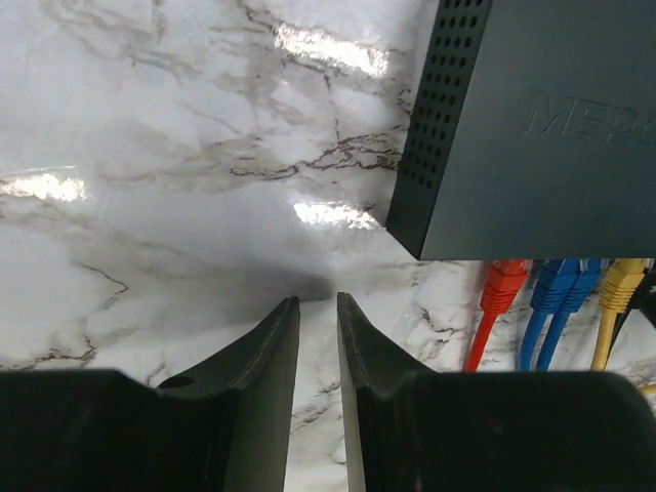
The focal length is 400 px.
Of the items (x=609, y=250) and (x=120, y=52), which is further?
(x=609, y=250)

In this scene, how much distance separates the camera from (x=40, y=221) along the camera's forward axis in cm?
11.1

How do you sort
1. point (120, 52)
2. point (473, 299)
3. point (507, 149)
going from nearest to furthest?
point (120, 52) < point (507, 149) < point (473, 299)

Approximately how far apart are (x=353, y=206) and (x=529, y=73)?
0.216 ft

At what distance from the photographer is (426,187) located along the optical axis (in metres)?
0.12

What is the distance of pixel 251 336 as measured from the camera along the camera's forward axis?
10.0 cm

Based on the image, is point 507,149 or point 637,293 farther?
point 637,293

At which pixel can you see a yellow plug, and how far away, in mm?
(620, 285), 187 mm

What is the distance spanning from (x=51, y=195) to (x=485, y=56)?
123 millimetres

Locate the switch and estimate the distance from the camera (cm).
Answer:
(543, 133), 12.2 cm

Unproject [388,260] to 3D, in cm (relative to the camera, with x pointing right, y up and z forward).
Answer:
(2.3, -0.4, 15.8)

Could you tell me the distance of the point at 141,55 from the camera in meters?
0.10

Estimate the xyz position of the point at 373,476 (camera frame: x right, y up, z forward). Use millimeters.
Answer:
(6, -33, 59)

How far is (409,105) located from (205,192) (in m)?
0.07

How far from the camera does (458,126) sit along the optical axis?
0.11m

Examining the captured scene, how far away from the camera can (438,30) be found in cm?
11.9

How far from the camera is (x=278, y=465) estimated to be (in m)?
0.12

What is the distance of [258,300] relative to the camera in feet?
0.48

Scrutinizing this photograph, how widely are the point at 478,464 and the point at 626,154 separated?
0.495ft

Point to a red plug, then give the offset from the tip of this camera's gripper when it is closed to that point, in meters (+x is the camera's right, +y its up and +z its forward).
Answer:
[502,287], offset (0.076, 0.004, 0.013)
